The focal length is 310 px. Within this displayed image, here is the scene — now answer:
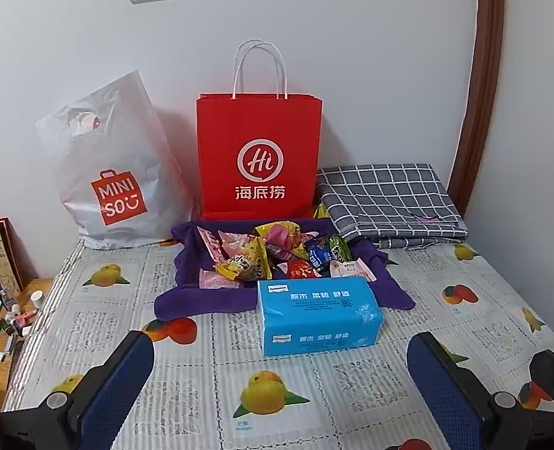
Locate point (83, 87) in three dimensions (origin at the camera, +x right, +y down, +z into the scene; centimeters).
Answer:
(-40.4, -29.6, 51.3)

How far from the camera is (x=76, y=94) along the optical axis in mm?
516

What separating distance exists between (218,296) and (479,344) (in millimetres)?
408

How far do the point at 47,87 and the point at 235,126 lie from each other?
1.459 feet

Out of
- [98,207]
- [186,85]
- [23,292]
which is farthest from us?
[23,292]

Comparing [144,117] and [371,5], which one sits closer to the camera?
[144,117]

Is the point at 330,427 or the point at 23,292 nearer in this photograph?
the point at 330,427

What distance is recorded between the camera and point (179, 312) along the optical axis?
0.415m

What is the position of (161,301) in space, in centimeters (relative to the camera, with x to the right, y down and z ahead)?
(-16.5, 10.7, 41.0)

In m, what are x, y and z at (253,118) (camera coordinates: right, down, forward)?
(-0.042, -0.189, 0.524)

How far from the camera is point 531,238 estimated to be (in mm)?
557

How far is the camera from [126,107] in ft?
1.392

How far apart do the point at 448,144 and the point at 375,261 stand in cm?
47.9

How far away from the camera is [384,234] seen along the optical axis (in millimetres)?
573

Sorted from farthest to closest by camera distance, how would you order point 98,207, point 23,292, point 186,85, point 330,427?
point 23,292 > point 186,85 > point 98,207 > point 330,427

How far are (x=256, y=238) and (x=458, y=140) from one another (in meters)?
0.656

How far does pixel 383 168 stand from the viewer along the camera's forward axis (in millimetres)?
731

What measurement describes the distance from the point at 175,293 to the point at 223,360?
11.8 centimetres

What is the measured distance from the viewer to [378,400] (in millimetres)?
308

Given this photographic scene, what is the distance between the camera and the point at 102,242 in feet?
1.797

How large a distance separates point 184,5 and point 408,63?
0.509 metres

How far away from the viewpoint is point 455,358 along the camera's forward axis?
1.178 ft

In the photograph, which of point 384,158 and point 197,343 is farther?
point 384,158
